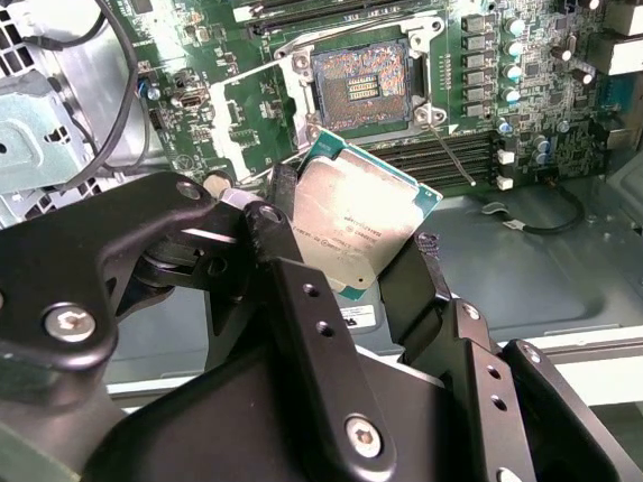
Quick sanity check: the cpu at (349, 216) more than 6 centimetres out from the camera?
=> yes
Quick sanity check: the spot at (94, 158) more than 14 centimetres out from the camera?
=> yes
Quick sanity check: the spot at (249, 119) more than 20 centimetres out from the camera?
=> yes
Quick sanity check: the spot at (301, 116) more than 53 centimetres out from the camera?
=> no
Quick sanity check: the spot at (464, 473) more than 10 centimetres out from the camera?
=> no
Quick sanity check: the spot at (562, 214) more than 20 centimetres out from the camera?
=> yes
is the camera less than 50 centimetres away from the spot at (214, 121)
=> yes
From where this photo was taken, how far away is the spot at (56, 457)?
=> Depth: 5.5 centimetres.
